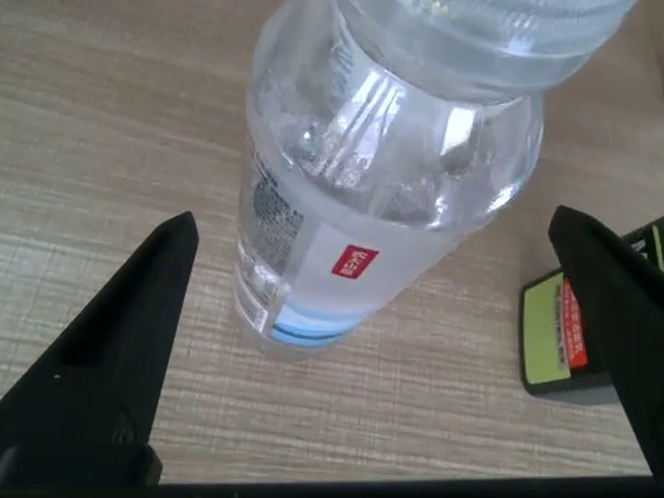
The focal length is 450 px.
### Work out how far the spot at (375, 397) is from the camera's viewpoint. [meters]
The spot at (375, 397) appears at a camera distance of 0.223 m.

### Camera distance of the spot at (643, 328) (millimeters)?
Relative to the camera, the spot at (643, 328) sits at a depth of 82 mm.

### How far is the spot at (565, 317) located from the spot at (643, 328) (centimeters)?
The spot at (565, 317) and the spot at (643, 328) are 15.1 cm apart.

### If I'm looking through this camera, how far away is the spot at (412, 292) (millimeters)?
The depth of the spot at (412, 292) is 248 mm.

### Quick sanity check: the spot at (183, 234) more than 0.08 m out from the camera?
Yes.

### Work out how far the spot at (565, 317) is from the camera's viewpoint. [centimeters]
The spot at (565, 317) is at a depth of 22.0 cm.

